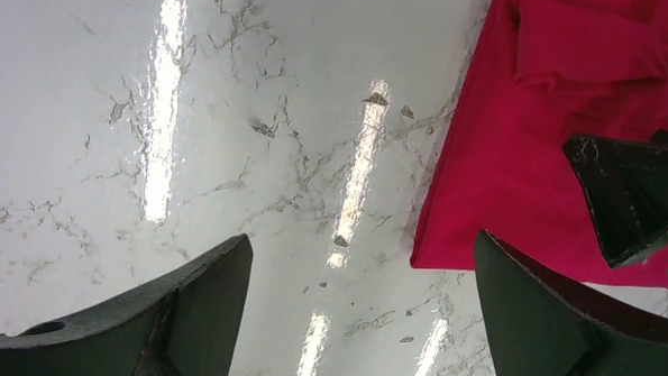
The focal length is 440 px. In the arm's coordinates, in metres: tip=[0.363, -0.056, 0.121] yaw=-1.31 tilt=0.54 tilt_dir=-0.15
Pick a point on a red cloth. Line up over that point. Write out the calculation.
Red cloth: at (600, 40)
Spot straight below the gripper: (317, 150)
Error right in the image ≈ 0.147 m
Error up in the image ≈ 0.058 m
Image right, in the arm's axes = (cos(yaw), sin(yaw)) = (cos(-1.31), sin(-1.31)) = (0.258, -0.966)
Image up, in the arm's axes = (-sin(yaw), cos(yaw)) = (0.966, 0.258)
Move = error right × image right + error up × image up = 0.147 × (0.258, -0.966) + 0.058 × (0.966, 0.258) = (0.094, -0.127) m
New position = tip + move = (0.363, -0.056) + (0.094, -0.127) = (0.457, -0.183) m
Distance to move = √(0.094² + (-0.127)²) = 0.158 m
Lined up before the move (within 0.02 m)? 0.158 ≥ 0.02, so no
